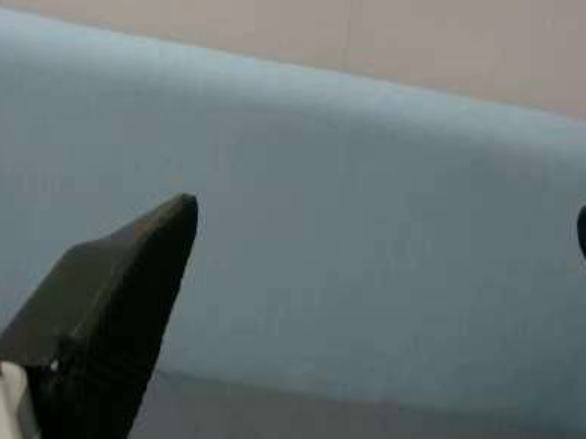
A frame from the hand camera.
the surface at (337, 197) depth from viewpoint - 71.8 cm
distance camera to the surface at (535, 222) - 70.8 cm
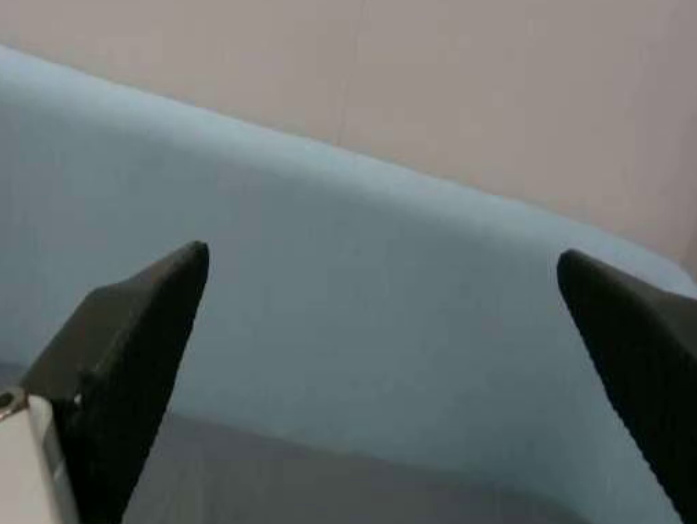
the surface at (666, 422) depth from viewpoint - 8.8 cm
distance camera to the surface at (421, 116) - 44.1 cm
